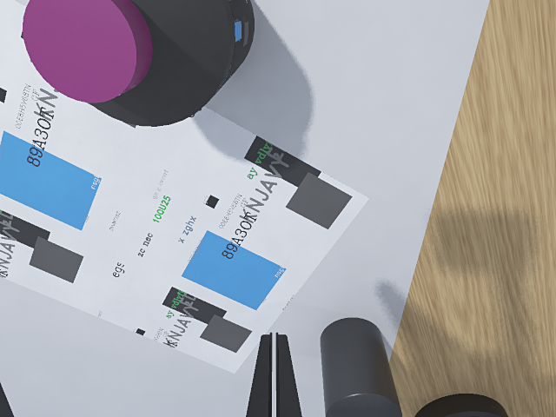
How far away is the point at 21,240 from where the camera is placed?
299 mm

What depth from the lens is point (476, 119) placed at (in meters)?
0.244

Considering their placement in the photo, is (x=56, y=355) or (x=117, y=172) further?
(x=56, y=355)

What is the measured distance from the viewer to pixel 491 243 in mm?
285

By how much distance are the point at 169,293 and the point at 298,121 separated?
0.175 metres

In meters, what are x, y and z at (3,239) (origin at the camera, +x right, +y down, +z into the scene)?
(-0.211, 0.024, 0.300)

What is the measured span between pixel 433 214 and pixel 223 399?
0.864 feet

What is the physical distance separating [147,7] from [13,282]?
0.975ft

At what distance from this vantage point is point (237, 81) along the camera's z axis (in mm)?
238

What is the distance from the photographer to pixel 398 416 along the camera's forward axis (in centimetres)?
26.8

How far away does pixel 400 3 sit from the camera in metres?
0.215

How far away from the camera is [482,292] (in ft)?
1.004

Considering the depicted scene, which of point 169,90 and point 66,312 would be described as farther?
point 66,312

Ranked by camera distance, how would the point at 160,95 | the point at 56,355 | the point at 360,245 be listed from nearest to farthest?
the point at 160,95, the point at 360,245, the point at 56,355

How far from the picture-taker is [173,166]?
0.266 meters

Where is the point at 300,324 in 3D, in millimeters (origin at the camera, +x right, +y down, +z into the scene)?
(19, 98, 328)

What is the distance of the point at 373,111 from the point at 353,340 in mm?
172
